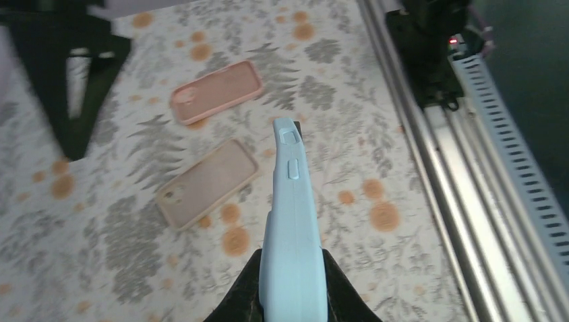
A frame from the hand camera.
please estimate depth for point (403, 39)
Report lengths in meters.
0.484 meters
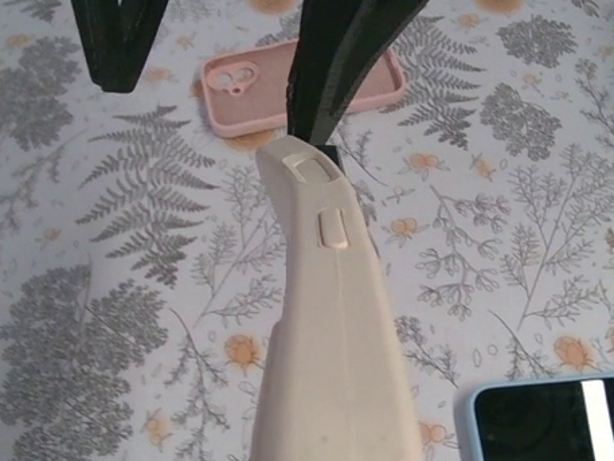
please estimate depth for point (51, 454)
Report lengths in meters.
0.333 meters
